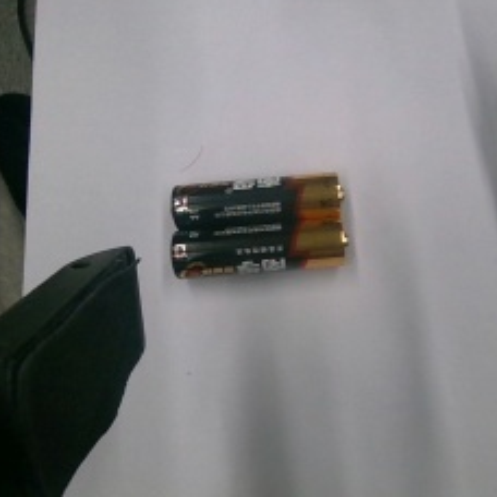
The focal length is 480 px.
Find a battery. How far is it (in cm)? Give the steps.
Location: (295, 197)
Edges: (171, 207), (342, 195)
Apparent size = √((342 − 171)² + (207 − 195)²) = 171 px
Physical size ≈ 5.0 cm
Depth = focal length × physical size ÷ apparent size = 480 × 5.0 ÷ 171 = 14.0 cm
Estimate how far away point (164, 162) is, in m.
0.155
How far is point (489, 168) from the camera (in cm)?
15.3
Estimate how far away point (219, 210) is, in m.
0.136
